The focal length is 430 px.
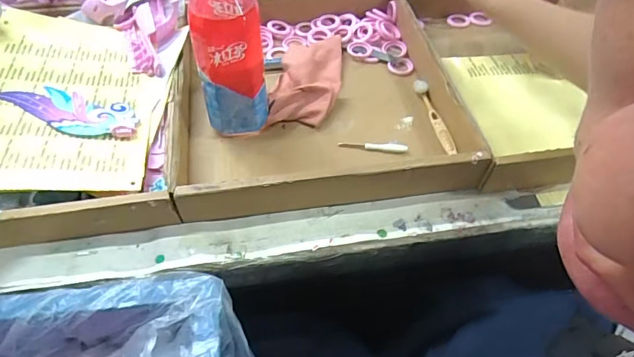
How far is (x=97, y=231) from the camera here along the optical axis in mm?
451

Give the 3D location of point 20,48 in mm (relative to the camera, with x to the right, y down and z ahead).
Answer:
(-392, -172, 555)

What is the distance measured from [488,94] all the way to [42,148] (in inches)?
22.11

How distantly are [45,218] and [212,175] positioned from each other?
178 millimetres

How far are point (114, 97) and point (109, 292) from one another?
25.7cm

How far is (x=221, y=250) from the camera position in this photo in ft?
1.496

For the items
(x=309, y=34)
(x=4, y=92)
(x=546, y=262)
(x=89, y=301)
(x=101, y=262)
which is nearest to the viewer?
(x=89, y=301)

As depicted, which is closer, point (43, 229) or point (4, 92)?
point (43, 229)

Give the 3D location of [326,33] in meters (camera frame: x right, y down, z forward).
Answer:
(0.014, -0.231, 0.688)

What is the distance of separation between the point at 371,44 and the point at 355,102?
0.128 m

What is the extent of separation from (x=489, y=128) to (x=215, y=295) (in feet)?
1.281

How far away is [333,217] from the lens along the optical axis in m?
0.486

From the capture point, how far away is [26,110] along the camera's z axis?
49.0 cm

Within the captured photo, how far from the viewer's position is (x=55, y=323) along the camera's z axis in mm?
390

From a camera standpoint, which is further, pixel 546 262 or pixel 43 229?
pixel 546 262

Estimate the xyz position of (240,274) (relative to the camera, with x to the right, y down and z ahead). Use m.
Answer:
(-0.082, 0.102, 0.453)

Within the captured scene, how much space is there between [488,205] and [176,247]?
356 millimetres

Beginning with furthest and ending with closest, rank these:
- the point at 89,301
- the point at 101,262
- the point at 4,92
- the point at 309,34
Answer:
1. the point at 309,34
2. the point at 4,92
3. the point at 101,262
4. the point at 89,301

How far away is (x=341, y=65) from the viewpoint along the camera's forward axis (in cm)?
63.2

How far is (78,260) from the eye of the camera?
0.440 metres

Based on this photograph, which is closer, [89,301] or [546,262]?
[89,301]

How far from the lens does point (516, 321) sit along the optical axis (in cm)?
44.7

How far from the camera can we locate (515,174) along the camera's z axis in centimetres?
48.9
